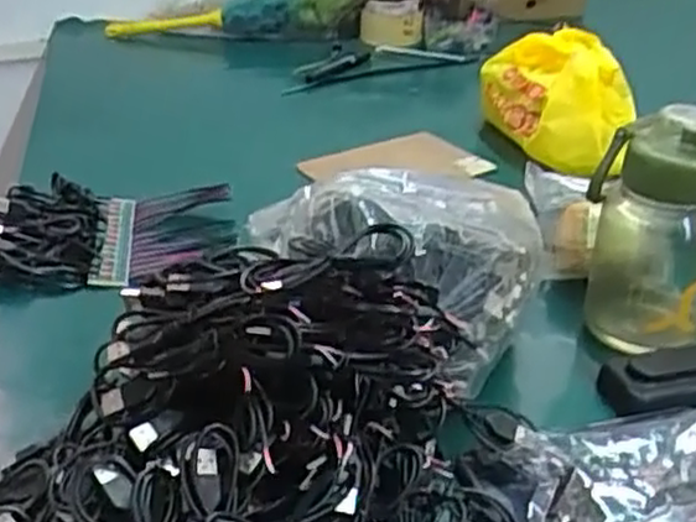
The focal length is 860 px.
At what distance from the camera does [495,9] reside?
1.241 metres

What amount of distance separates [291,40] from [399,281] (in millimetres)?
883

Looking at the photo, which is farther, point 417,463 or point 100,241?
point 100,241

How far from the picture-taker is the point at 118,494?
41.0cm

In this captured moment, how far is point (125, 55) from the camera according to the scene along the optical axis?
130.1 centimetres

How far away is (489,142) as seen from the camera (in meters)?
1.006

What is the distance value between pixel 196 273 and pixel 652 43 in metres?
0.990

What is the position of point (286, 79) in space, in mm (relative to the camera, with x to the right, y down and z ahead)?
(-81, -238, 1136)

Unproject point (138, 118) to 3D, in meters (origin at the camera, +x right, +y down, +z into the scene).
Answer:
(-0.332, -0.226, 1.351)

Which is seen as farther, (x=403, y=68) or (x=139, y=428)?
(x=403, y=68)

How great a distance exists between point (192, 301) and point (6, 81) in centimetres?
91.5

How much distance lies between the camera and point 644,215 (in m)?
0.629

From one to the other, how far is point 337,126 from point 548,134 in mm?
404

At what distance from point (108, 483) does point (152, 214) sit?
41.7cm

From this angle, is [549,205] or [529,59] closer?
[549,205]

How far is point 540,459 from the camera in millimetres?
500

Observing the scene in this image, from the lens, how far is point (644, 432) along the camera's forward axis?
1.703 feet

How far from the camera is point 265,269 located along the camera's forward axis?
17.32 inches

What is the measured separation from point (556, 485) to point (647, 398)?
0.116 meters

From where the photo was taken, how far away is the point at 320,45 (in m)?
1.193

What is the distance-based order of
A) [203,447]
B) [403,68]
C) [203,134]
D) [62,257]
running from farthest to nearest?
1. [203,134]
2. [403,68]
3. [62,257]
4. [203,447]

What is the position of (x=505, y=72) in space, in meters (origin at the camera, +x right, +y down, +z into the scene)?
(0.165, -0.198, 0.926)

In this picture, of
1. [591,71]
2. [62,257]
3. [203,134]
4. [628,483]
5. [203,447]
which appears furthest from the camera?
[203,134]
